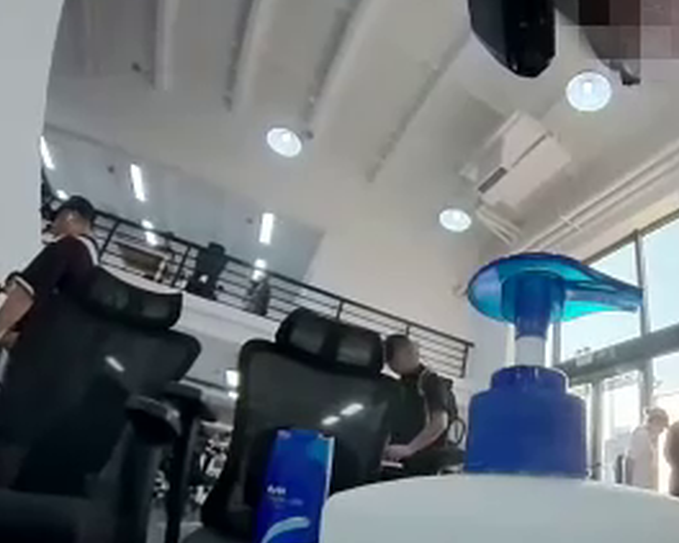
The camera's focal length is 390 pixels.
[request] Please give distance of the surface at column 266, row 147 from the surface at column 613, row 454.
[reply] 7.32 metres.
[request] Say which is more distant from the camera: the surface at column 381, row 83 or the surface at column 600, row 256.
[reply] The surface at column 381, row 83.
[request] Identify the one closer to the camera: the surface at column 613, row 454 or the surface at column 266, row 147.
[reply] The surface at column 613, row 454.
